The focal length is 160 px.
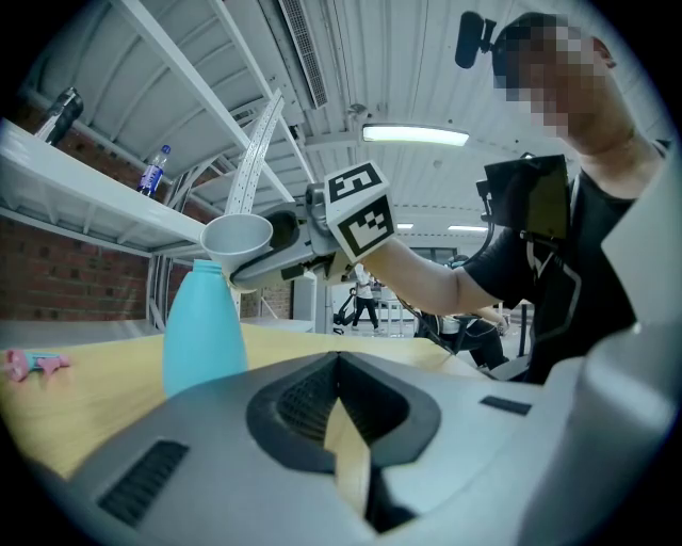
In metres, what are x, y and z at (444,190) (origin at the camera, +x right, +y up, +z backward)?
(2.095, 1.652, -2.666)

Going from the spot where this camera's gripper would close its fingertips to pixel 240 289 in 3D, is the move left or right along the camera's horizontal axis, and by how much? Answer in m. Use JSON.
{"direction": "left", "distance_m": 0.122}

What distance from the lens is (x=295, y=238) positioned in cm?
17.5

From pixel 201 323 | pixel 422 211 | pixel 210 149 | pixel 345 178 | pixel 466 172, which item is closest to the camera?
pixel 201 323

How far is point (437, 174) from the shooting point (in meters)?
2.278

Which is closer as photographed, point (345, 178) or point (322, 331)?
point (345, 178)

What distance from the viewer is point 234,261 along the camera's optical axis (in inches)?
5.90

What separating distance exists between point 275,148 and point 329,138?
3.851ft

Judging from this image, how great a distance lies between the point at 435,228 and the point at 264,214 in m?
5.016

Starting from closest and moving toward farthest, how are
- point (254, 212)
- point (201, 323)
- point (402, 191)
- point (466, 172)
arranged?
point (201, 323)
point (254, 212)
point (466, 172)
point (402, 191)

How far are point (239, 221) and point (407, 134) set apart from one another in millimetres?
1953

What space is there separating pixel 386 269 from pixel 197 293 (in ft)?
0.783

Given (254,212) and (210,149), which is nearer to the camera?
(210,149)

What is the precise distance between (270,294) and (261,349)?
5.560 ft

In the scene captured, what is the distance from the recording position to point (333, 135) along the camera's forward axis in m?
1.684

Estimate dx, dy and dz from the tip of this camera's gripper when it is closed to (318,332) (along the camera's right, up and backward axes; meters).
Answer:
(-0.316, -0.786, -2.072)

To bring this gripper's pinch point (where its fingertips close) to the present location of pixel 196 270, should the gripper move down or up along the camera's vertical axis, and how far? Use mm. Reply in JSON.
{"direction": "up", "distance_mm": 56}

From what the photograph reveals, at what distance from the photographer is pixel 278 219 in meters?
0.212

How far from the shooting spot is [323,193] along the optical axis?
6.76 inches

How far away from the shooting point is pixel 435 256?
4402mm

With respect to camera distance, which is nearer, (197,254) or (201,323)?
(201,323)

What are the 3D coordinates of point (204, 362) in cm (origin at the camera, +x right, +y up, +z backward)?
(-10.9, -7.1, -9.6)

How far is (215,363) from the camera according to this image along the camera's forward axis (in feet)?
0.336

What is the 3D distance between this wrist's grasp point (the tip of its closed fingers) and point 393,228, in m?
0.129

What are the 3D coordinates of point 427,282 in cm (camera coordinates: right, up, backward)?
(15.2, -1.6, -25.7)

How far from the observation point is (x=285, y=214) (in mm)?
209

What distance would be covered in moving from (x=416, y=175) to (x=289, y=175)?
2.269 m
